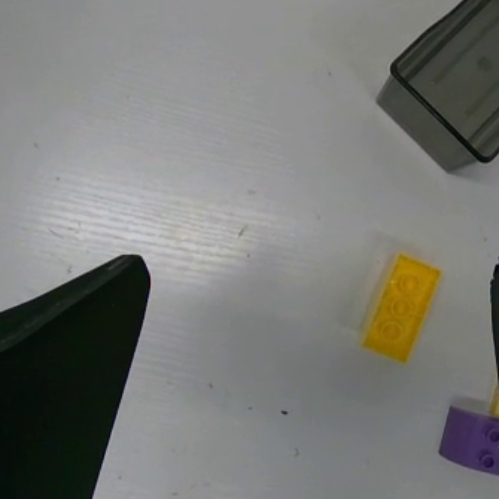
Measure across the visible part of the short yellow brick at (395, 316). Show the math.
Physical size ≈ 6.3 cm
Opposite edges: (381, 355), (417, 259)
Size in pixels = sqrt((417 - 381)^2 + (355 - 259)^2) = 103 px
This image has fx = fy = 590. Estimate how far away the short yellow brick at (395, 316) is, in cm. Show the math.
Depth = focal length * physical size / size in pixels = 590 * 6.3 / 103 = 36.1 cm
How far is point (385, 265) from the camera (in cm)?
38.5
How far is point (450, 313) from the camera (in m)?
0.387
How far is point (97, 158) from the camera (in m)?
0.371
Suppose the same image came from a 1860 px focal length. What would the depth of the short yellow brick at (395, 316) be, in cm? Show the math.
Depth = focal length * physical size / size in pixels = 1860 * 6.3 / 103 = 113.8 cm
